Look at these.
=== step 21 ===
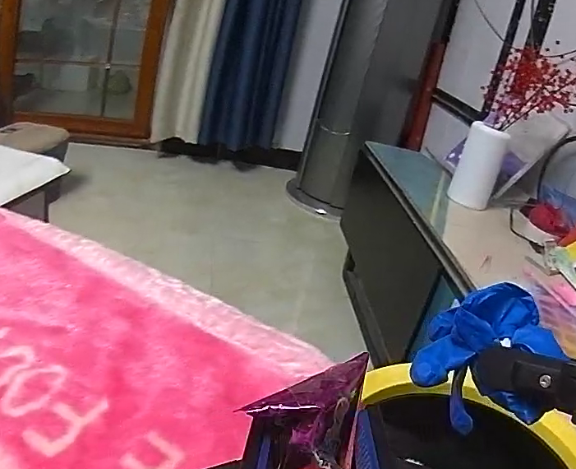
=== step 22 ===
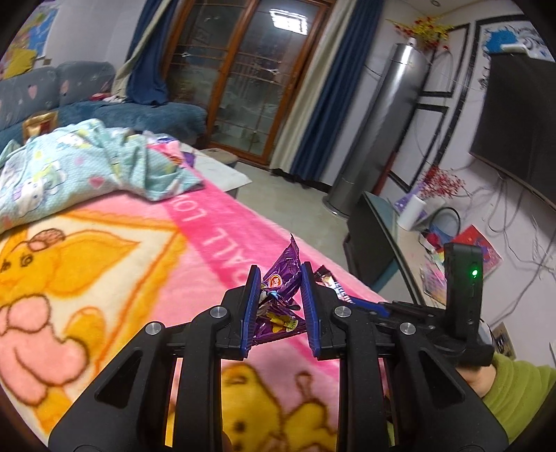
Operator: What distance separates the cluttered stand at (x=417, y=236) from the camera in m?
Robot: 1.05
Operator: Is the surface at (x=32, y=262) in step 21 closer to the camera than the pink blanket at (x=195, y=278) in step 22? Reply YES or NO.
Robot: NO
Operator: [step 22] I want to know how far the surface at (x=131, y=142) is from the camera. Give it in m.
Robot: 0.34
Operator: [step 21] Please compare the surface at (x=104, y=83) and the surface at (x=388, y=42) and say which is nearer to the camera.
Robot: surface at (x=388, y=42)
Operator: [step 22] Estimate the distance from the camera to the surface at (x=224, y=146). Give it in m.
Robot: 2.37
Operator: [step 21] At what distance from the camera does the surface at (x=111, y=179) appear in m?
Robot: 1.94
